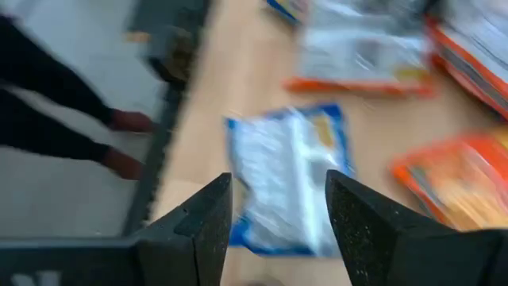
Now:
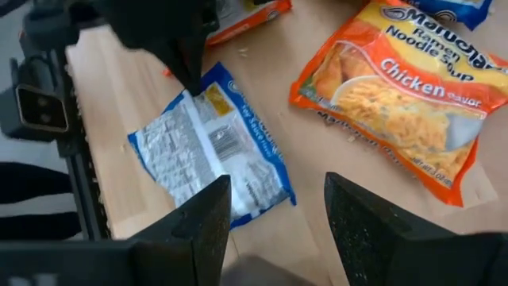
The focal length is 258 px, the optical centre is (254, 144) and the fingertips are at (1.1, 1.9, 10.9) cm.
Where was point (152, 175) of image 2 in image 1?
[236, 164]
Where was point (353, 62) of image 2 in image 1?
[472, 168]
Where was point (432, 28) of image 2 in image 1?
out of view
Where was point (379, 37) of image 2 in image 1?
out of view
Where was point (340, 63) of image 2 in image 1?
[460, 164]
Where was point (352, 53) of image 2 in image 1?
[474, 161]
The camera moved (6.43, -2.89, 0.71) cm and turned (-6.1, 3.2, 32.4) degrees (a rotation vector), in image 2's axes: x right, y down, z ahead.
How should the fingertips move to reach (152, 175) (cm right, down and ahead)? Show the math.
In image 1: (236, 164)
Lens distortion: small
Corrected for the turn = (236, 164) rotated by (6.1, -3.2, -32.4) degrees = (228, 148)
Disparity in x = 228 - 152 = 76 px
Pixels from centre = 228 - 254 = -26 px
Depth = (focal length × move right - pixels from centre × move ahead) / disparity = (258 × 6.43 - (-26) × 0.71) / 76 = (1658.94 - (-18.46)) / 76 = 1677.4 / 76 = 22.1 cm
Right of the camera = (x - centre x) × depth / focal length = (152 - 254) × 22.1 / 258 = -8.7 cm
Down from the camera = (y - centre y) × depth / focal length = (175 - 144) × 22.1 / 258 = 2.7 cm
Offset = (right, down, depth) - fingertips = (-8.7, 2.7, 22.1) - (1.1, 1.9, 10.9) = (-9.8, 0.8, 11.2) cm
Between the fingers? no
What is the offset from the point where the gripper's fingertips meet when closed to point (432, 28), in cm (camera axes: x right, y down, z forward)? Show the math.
In image 1: out of view, so can't triangulate
Estimated depth ≈ 18.5 cm
Right of the camera ≈ 13.0 cm
Down from the camera ≈ -8.4 cm
Offset = (right, down, depth) - fingertips = (13.0, -8.4, 18.5) - (1.1, 1.9, 10.9) = (11.9, -10.3, 7.6) cm
Between the fingers? no
